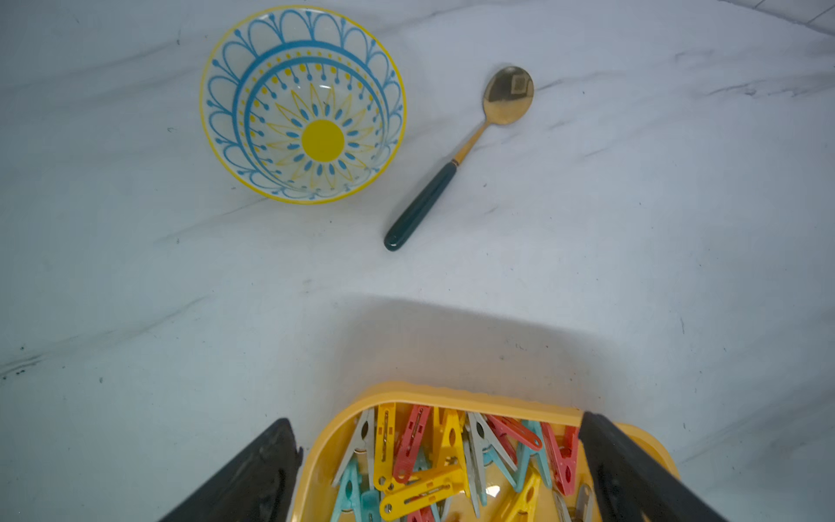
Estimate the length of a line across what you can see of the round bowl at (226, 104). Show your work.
Actual size ≈ 12.2 cm
Edge pixels: (200, 95), (406, 115)
Apparent size = √((406 - 200)² + (115 - 95)²) = 207 px
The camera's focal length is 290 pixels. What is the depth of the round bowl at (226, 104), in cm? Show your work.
Distance = focal length × actual size / apparent size = 290 × 12.2 / 207 = 17.1 cm
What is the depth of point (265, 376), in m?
0.214
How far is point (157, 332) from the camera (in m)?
0.204
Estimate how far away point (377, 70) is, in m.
0.198
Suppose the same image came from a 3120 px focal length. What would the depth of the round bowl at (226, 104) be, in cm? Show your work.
Distance = focal length × actual size / apparent size = 3120 × 12.2 / 207 = 183.9 cm
